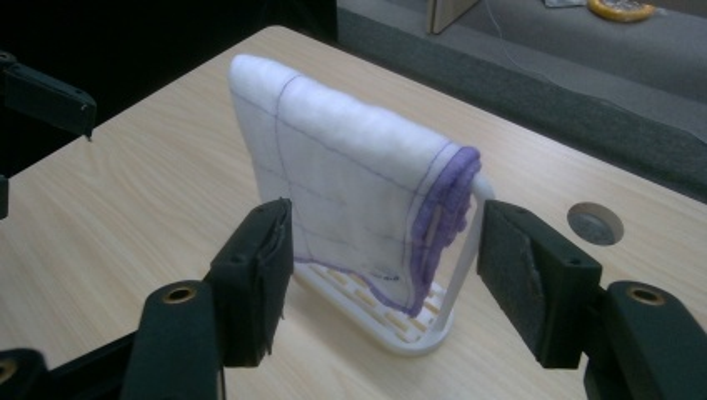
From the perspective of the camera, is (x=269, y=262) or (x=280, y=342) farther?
(x=280, y=342)

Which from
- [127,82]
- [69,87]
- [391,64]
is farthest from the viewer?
[391,64]

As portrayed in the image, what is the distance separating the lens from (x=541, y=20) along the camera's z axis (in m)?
1.724

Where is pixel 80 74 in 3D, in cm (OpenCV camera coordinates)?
(-78.5, -36.4, 103.9)

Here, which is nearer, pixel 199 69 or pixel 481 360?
pixel 481 360

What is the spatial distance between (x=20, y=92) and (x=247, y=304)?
8.00 inches

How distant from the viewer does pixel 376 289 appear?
255 millimetres

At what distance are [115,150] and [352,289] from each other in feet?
1.153

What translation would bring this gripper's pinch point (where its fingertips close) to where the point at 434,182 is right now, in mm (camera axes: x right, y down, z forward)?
(24, -14, 35)

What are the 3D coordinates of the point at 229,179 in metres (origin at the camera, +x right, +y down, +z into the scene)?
(-0.138, -0.023, 0.407)

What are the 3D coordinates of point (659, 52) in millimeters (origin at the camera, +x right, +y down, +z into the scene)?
(1302, -626, 1528)

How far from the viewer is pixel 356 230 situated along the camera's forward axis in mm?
213

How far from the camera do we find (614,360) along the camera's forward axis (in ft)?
0.215

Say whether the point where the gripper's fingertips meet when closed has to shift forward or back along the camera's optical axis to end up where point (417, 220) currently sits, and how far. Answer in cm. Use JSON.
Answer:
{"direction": "forward", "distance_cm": 5.2}

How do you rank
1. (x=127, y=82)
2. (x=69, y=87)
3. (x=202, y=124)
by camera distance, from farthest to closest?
(x=127, y=82)
(x=202, y=124)
(x=69, y=87)

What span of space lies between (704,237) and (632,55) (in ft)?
5.270

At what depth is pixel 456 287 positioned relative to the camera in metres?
0.212

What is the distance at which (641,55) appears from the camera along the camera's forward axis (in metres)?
1.519

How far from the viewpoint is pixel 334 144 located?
167mm

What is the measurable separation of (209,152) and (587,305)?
16.94 inches

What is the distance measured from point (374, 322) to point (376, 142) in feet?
0.563

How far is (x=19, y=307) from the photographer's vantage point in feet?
1.087

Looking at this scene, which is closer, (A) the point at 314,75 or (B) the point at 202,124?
(B) the point at 202,124

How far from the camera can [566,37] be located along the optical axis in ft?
5.349

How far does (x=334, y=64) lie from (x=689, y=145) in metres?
1.342

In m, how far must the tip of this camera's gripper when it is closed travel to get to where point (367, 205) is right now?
0.071

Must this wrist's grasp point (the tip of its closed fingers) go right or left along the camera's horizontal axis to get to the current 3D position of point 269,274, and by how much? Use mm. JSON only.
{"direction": "left", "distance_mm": 26}
